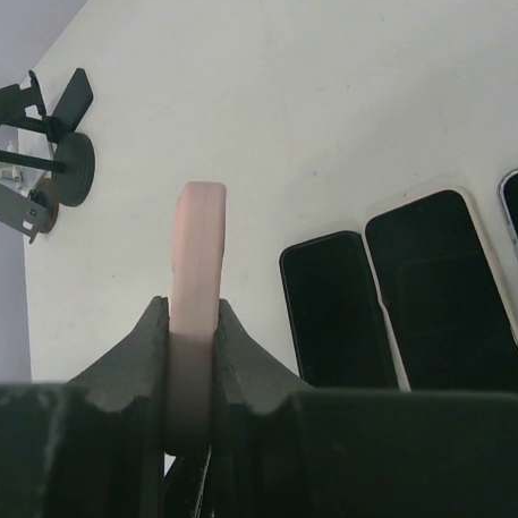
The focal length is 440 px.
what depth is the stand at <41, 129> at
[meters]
0.691 meters.

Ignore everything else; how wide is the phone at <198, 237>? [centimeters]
1.2 centimeters.

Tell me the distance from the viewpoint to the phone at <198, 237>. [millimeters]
123 millimeters.

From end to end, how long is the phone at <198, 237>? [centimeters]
7.2 centimeters.

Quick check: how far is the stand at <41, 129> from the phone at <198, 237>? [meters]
0.646 meters.

